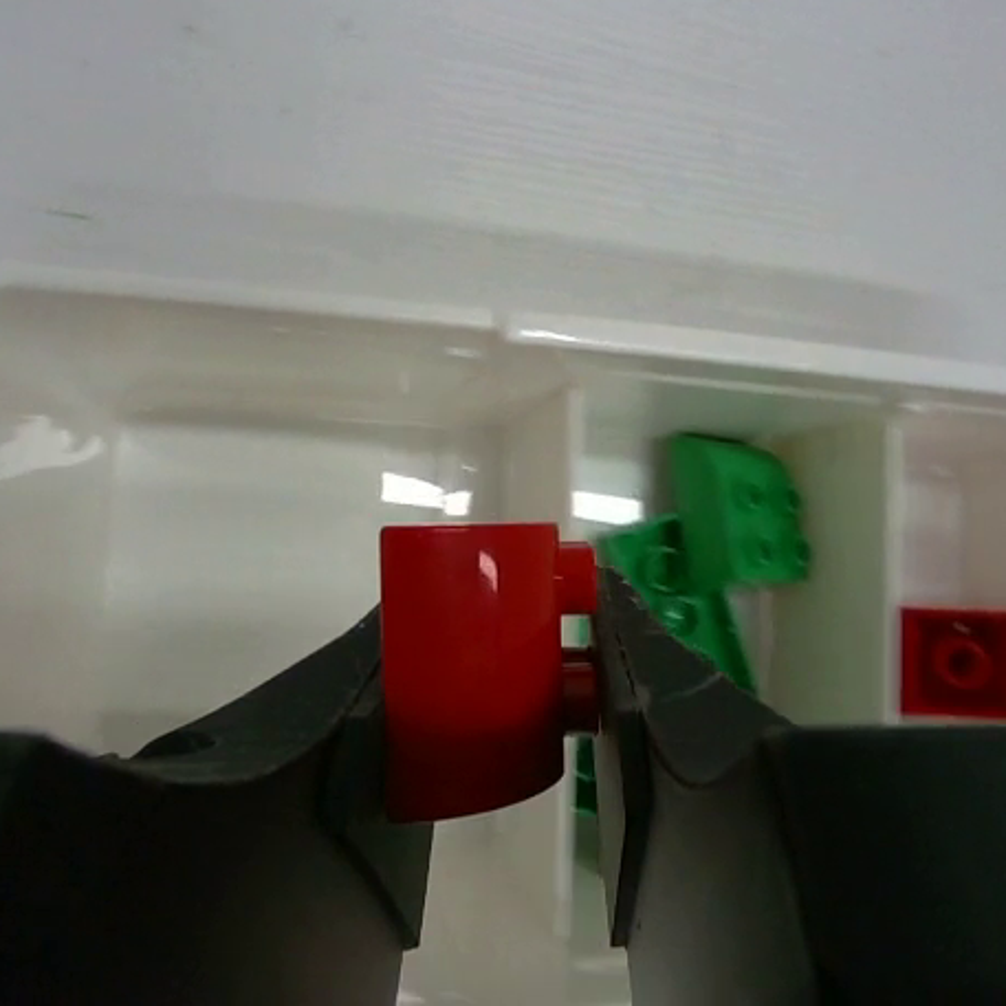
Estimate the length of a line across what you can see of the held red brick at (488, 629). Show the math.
Actual span ~ 3.3 cm
Edges: (487, 525), (491, 809)
Apparent span = sqrt((491 - 487)**2 + (809 - 525)**2) = 284 px
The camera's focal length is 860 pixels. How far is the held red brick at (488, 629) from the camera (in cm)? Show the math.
Depth = focal length * actual span / apparent span = 860 * 3.3 / 284 = 10.0 cm
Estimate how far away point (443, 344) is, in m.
0.18
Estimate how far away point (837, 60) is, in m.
0.31
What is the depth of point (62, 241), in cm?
23.3
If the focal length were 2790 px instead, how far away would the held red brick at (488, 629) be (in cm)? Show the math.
Depth = focal length * actual span / apparent span = 2790 * 3.3 / 284 = 32.4 cm
